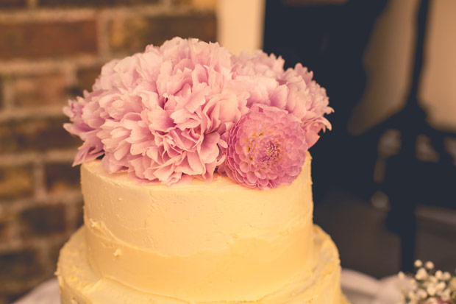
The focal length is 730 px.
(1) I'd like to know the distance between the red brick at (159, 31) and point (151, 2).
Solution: Somewhere around 0.05 m.
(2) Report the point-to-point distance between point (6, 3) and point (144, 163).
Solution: They're about 0.58 m apart.
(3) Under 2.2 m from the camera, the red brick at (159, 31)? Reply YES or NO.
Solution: YES
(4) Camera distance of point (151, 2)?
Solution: The camera is 1.34 m from point (151, 2).
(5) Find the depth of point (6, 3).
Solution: The depth is 1.24 m.
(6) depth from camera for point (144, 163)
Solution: Close to 0.80 m.
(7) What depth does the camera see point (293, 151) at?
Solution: 0.80 m.
